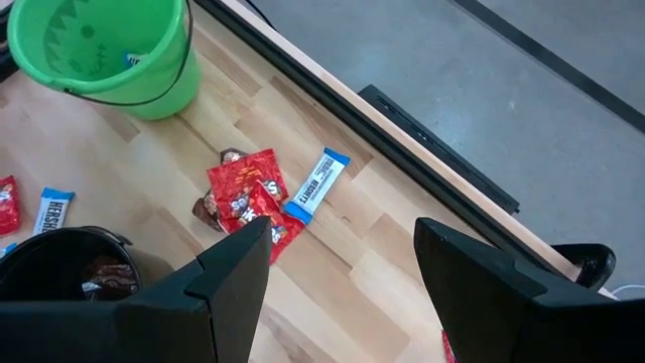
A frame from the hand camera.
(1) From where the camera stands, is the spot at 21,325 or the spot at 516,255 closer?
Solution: spot at 21,325
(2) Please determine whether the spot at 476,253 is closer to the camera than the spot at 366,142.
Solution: Yep
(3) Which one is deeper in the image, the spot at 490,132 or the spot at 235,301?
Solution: spot at 490,132
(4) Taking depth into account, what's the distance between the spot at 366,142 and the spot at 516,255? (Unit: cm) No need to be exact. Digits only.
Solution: 21
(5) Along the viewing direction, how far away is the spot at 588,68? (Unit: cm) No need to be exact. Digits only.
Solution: 138
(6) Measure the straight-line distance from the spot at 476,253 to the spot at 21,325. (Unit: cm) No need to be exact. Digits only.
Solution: 8
